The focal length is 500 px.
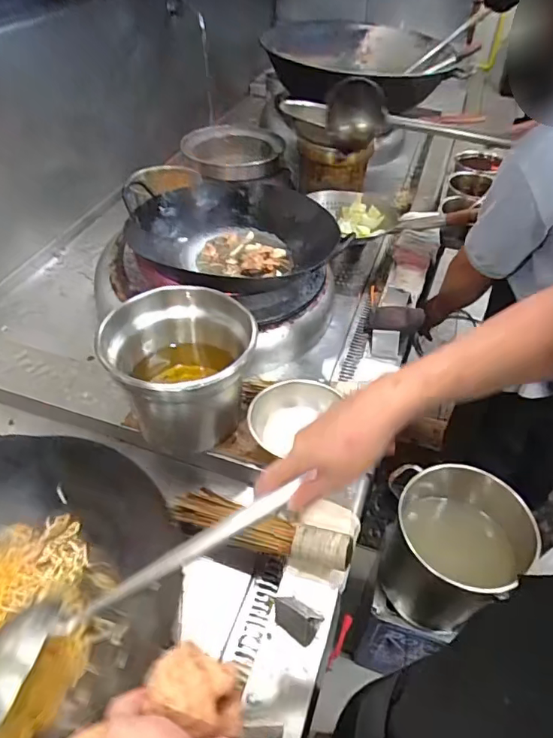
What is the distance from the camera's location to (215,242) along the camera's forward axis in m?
1.151

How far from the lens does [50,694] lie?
0.500 meters

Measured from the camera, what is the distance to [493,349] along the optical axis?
41.3 centimetres

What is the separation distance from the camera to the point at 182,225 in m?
1.154

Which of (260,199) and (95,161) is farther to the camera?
(95,161)

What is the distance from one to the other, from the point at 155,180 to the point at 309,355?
700mm

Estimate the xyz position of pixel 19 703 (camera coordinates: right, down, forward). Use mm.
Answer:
(-249, 324, 483)

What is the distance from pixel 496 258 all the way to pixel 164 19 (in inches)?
57.43

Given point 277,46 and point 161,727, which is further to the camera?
point 277,46

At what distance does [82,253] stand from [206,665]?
1.209m

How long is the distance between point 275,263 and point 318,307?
5.35 inches

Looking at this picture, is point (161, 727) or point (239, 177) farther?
point (239, 177)

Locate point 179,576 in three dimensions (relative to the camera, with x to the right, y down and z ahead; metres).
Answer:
(-0.093, 0.198, 0.475)

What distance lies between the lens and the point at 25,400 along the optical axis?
0.939 meters

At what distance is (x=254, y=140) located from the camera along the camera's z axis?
1.510 meters

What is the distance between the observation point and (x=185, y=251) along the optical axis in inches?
43.90

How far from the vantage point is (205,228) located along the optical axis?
1200 millimetres

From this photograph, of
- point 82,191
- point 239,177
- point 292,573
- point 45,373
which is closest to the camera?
point 292,573

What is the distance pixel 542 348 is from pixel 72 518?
1.889 feet

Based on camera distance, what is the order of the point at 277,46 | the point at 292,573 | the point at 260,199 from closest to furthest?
the point at 292,573, the point at 260,199, the point at 277,46

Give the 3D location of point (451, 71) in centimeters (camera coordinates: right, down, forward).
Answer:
(53.8, -91.3, 153.0)

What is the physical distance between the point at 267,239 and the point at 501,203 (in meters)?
0.533

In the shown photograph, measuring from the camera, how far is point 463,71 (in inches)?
62.58
